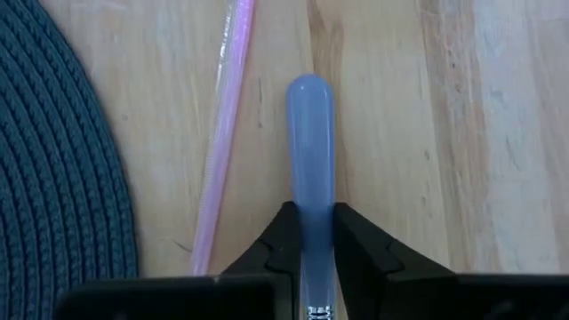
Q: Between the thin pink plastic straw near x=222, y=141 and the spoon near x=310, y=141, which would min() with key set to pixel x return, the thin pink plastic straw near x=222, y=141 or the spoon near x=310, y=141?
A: the thin pink plastic straw
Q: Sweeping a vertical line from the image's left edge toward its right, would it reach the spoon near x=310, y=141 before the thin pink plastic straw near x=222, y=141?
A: no
